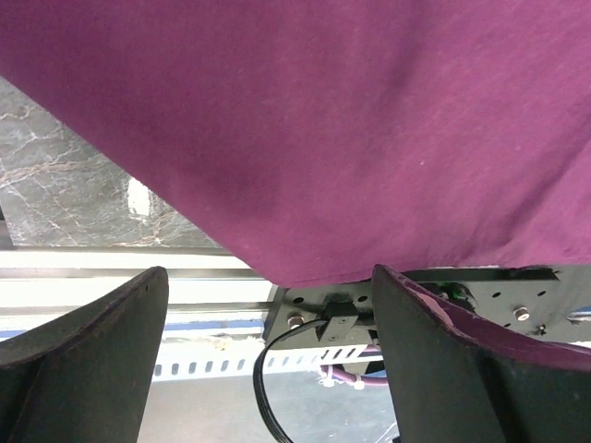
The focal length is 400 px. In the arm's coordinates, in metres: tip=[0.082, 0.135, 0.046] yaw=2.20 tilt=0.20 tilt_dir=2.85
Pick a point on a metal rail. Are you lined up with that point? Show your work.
Metal rail: pixel (60, 263)
Where the gripper would land: (256, 216)
Offset right in the picture ≈ -0.090 m
Offset up in the picture ≈ -0.022 m
Picture right, in the arm's axes = (cos(yaw), sin(yaw)) = (cos(2.20), sin(2.20)) = (-0.589, 0.808)
Picture up, in the arm's axes = (-sin(yaw), cos(yaw)) = (-0.808, -0.589)
Move = offset right · picture right + offset up · picture up = -0.090 · (-0.589, 0.808) + (-0.022) · (-0.808, -0.589) = (0.071, -0.060) m
New position = tip + move = (0.082, 0.135) + (0.071, -0.060) = (0.153, 0.075) m
Length of the move = √(0.071² + (-0.060)²) = 0.093 m
Lined up (within 0.02 m)? 0.093 ≥ 0.02, so no
